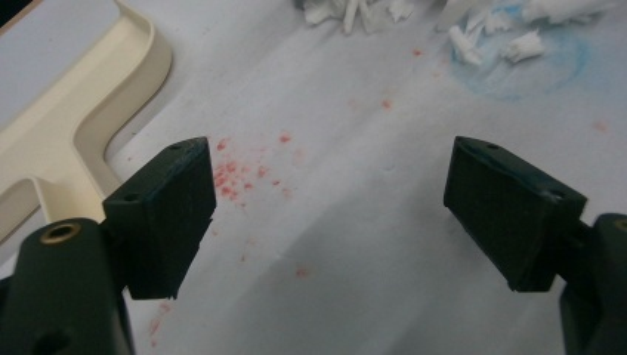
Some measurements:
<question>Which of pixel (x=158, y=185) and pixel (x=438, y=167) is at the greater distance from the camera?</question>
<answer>pixel (x=438, y=167)</answer>
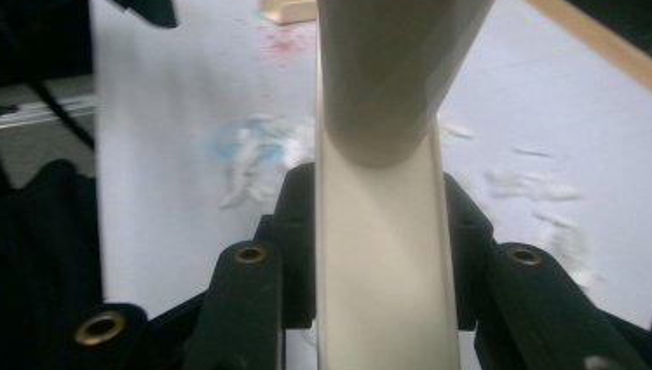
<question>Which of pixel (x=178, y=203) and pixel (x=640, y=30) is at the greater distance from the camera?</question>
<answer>pixel (x=640, y=30)</answer>
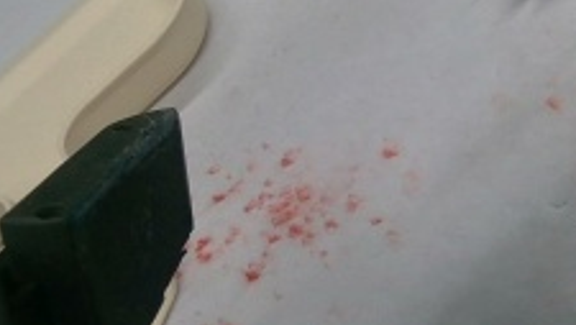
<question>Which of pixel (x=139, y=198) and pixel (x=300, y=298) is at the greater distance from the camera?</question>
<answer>pixel (x=300, y=298)</answer>
